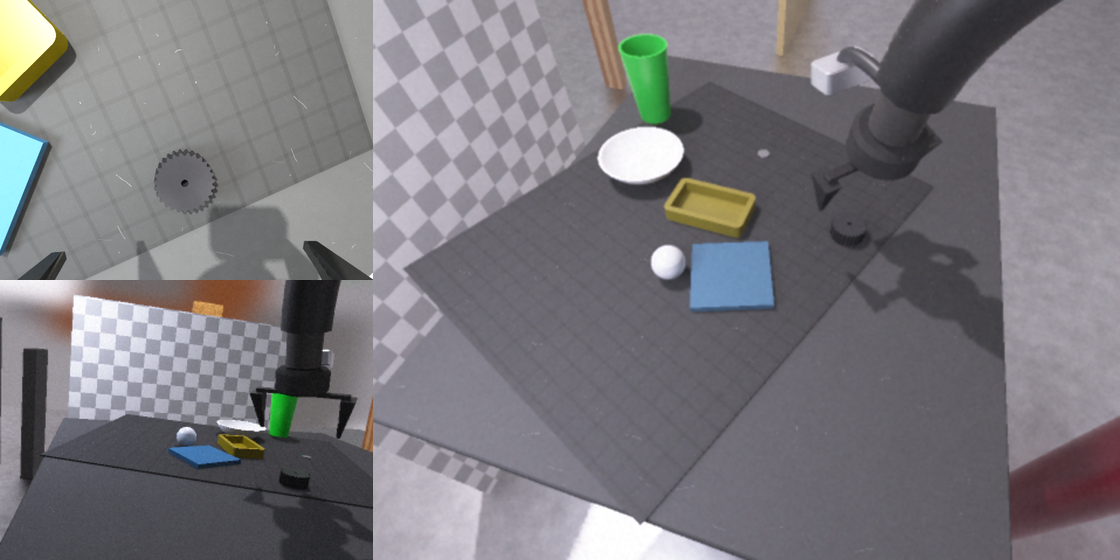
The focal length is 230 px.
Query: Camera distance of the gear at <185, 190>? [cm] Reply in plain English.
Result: From the viewpoint of this photo, the gear at <185, 190> is 16.9 cm away.
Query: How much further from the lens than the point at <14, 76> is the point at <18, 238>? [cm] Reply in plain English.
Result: The point at <18, 238> sits deeper in the scene than the point at <14, 76>, by 3.1 cm.
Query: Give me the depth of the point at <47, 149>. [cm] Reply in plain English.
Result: Seen from the camera, the point at <47, 149> lies at a depth of 17.7 cm.
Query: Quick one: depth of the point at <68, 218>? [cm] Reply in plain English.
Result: The point at <68, 218> sits 18.4 cm from the camera.
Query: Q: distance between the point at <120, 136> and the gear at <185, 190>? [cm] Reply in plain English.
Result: The 3D distance between the point at <120, 136> and the gear at <185, 190> comes to 6.4 cm.
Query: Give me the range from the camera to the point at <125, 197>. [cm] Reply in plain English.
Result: In this image, the depth of the point at <125, 197> is roughly 18.6 cm.
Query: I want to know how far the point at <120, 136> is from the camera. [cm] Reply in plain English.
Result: In camera coordinates, the point at <120, 136> has a depth of 18.0 cm.
